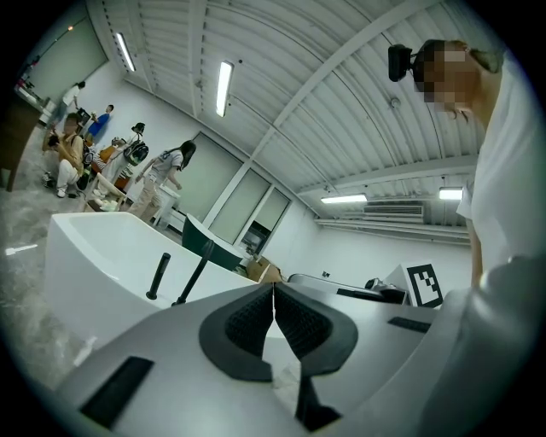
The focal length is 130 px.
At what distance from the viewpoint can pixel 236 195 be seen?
11.251ft

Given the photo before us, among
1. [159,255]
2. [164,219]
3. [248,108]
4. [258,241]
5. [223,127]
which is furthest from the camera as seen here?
[258,241]

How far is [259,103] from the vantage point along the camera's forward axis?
1809 millimetres

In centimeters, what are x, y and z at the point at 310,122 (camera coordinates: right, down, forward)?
(60.6, -156.0, 173.0)

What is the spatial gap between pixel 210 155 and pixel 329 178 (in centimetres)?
311.2

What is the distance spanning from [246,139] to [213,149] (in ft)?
3.147

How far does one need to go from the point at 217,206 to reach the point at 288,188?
6.831ft

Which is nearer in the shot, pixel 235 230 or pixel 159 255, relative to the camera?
pixel 159 255

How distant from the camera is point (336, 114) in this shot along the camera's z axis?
4.562ft

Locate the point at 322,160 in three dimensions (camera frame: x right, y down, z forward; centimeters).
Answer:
(99.6, -119.8, 234.6)

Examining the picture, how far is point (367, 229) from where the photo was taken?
3002 mm

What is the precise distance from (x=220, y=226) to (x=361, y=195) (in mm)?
3324

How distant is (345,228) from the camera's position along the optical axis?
11.919 ft

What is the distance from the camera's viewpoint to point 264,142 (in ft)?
8.354

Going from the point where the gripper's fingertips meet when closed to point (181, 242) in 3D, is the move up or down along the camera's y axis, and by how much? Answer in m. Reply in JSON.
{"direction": "down", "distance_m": 0.446}

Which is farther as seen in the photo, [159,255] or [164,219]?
[164,219]

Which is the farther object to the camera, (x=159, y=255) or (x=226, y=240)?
(x=226, y=240)

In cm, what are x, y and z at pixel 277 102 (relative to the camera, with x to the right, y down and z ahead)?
(8.9, -189.0, 165.6)

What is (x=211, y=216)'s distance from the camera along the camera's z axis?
10.250ft

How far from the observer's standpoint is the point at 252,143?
3.026 m

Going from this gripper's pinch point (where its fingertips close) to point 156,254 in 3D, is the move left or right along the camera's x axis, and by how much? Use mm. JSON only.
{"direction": "left", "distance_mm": 932}

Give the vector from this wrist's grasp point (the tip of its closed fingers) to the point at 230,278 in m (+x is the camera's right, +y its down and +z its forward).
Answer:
(-0.384, 0.483, 0.976)

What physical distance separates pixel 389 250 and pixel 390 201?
115.6 cm

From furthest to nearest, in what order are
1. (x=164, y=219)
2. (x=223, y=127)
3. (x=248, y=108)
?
(x=223, y=127) > (x=164, y=219) > (x=248, y=108)

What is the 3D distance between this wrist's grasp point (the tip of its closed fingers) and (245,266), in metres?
3.736

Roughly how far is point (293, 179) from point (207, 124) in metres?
2.791

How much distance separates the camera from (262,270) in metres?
2.561
